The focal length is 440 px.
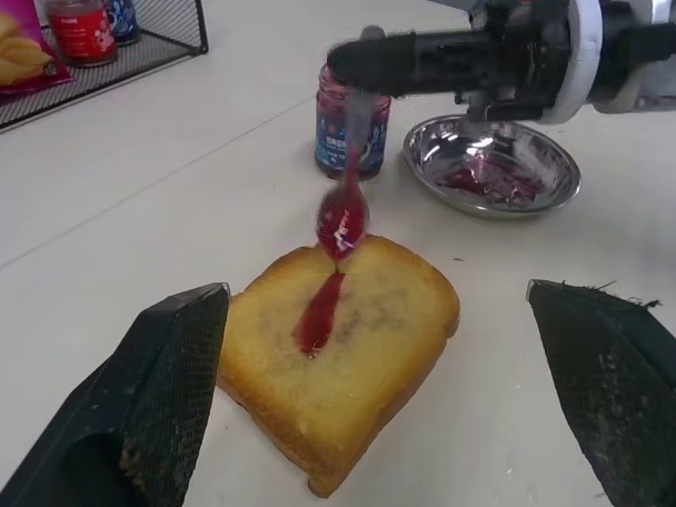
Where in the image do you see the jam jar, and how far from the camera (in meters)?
[331, 136], 0.327 meters

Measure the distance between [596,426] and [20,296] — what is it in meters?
0.295

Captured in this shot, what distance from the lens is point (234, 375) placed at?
0.204 meters

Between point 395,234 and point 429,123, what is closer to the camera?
point 395,234

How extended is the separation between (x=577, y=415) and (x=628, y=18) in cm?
18.3

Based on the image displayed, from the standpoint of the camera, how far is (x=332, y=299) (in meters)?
0.239

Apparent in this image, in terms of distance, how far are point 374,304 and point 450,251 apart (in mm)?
90

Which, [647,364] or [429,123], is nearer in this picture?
[647,364]

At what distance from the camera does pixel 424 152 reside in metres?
0.364

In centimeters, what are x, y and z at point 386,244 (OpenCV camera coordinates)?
(3.0, -0.6, 27.3)

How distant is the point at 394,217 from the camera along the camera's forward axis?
1.057 feet

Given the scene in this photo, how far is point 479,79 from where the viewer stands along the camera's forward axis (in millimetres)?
188

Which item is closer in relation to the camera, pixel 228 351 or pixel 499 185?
pixel 228 351

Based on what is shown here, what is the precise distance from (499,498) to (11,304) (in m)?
0.278

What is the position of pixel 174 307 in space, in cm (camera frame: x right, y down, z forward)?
(-2.8, 0.9, 7.6)

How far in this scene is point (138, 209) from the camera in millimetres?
318

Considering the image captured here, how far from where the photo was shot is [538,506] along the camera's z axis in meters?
0.188

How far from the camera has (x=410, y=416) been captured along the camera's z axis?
217mm
